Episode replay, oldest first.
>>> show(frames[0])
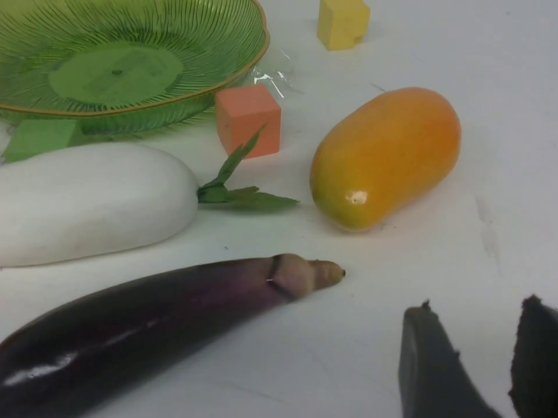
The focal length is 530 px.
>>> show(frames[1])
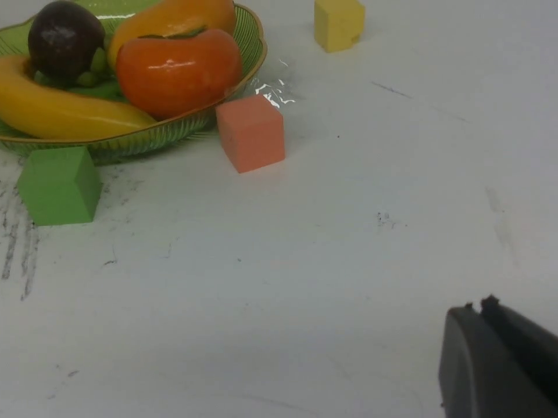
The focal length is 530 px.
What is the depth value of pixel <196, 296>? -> About 27.9cm
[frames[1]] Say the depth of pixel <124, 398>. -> About 23.8cm
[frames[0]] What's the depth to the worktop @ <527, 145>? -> About 37.2cm
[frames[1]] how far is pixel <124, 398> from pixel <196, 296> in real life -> About 6.3cm
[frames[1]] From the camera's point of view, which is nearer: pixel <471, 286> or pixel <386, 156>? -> Pixel <471, 286>
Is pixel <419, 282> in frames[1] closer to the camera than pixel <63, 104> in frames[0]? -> Yes
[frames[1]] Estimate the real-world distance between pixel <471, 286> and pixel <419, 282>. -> About 2.6cm
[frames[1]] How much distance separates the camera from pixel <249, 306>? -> About 27.2cm
